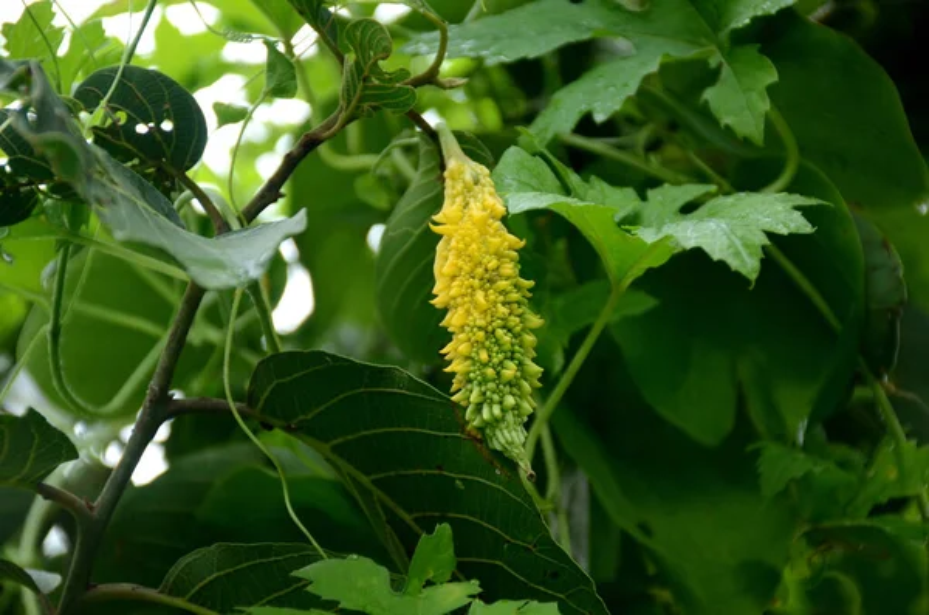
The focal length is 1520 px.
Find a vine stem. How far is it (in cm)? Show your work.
Location: (245, 426)
Endpoints: (233, 299), (322, 556)
Size in pixels = √((322 - 233)² + (556 - 299)²) = 272 px
Real size ≈ 8.4 cm
Distance from the camera = focal length · real size / size in pixels = 1520 · 8.4 / 272 = 46.9 cm
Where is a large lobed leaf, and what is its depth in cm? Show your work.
Location: (652, 216)
Endpoints: (500, 191), (810, 231)
Size in pixels = √((810 - 500)² + (231 - 191)²) = 313 px
Real size ≈ 9.7 cm
Distance from the camera = focal length · real size / size in pixels = 1520 · 9.7 / 313 = 47.1 cm
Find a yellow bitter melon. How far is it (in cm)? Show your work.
Location: (483, 307)
Endpoints: (443, 127), (527, 471)
Size in pixels = √((527 - 443)² + (471 - 127)²) = 354 px
Real size ≈ 10.1 cm
Distance from the camera = focal length · real size / size in pixels = 1520 · 10.1 / 354 = 43.4 cm
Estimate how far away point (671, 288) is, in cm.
59.6
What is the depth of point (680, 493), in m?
0.593
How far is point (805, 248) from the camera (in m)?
0.589
